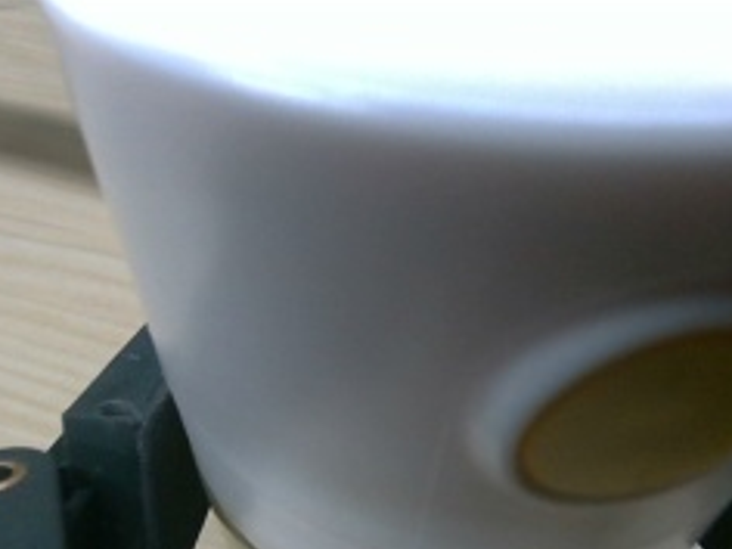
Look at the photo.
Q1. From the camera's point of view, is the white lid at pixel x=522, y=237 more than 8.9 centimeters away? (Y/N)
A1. N.

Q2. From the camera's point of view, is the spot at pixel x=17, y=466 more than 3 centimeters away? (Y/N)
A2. Y.

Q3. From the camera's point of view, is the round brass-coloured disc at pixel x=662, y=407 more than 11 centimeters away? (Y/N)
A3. N.

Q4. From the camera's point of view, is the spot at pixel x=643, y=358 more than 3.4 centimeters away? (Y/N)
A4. Y.

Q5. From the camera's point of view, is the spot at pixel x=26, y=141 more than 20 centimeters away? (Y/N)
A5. Y.

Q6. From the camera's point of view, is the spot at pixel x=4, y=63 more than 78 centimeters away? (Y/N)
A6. N.

